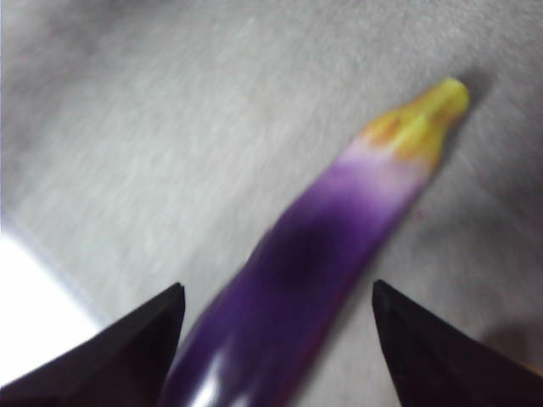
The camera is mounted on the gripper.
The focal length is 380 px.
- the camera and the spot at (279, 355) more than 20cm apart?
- no
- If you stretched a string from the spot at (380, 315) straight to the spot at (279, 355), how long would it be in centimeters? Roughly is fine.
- 4cm
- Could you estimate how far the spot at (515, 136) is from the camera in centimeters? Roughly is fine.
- 15cm
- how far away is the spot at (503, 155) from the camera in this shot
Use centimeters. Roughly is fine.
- 15cm
